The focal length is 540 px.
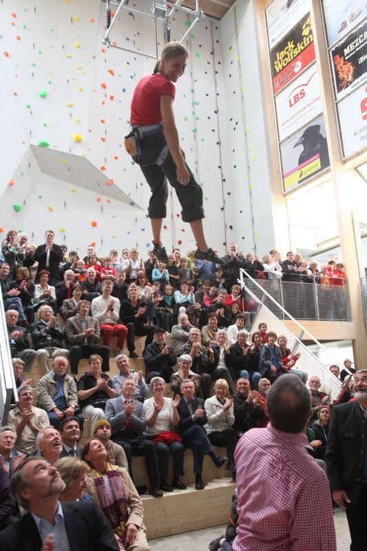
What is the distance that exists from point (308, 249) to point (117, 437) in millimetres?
10259

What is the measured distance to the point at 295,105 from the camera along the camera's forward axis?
1274 centimetres

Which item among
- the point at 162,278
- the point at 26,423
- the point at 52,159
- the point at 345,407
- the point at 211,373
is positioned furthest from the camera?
the point at 52,159

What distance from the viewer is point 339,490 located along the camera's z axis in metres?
2.76

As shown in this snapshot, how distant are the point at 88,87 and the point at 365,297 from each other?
290 inches

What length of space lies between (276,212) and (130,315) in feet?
22.1

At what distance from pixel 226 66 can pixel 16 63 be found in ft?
17.6

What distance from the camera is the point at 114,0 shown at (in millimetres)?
11375

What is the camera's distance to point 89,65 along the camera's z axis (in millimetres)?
11461

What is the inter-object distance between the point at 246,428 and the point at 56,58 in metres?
9.01

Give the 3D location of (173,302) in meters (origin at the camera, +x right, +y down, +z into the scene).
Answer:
(-0.14, 0.39, 7.86)

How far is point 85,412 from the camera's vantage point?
5.13 m

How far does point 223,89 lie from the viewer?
13453 mm

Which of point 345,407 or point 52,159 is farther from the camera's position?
point 52,159

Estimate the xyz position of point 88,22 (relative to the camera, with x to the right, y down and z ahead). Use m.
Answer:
(-2.08, -5.54, 11.73)

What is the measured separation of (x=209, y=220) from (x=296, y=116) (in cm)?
333

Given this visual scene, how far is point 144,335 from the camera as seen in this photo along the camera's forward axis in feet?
23.1

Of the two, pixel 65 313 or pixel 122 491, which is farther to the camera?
pixel 65 313

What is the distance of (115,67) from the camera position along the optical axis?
1143cm

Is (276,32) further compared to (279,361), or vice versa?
(276,32)

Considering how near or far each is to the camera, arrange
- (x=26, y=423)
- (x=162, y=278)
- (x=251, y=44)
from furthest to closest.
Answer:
(x=251, y=44) > (x=162, y=278) > (x=26, y=423)

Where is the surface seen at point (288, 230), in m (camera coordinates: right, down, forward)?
(2.51, -1.08, 12.86)

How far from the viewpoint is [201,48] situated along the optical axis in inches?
519
